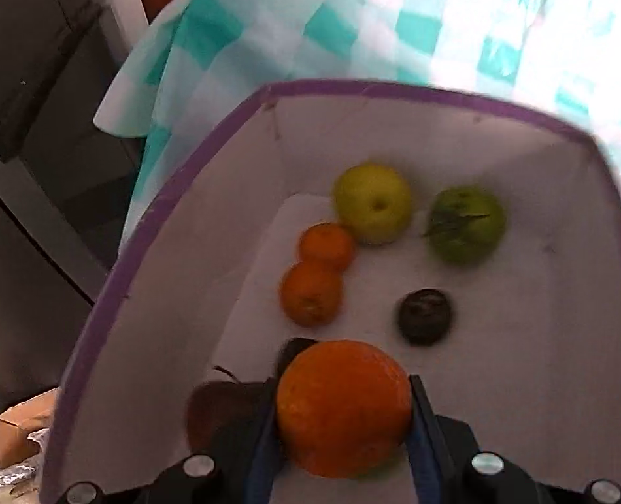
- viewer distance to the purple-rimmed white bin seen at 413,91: 0.267 m
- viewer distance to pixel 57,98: 0.510 m
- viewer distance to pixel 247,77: 0.304 m
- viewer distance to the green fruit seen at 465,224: 0.261 m
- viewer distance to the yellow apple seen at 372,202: 0.287 m
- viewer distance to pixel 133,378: 0.201 m
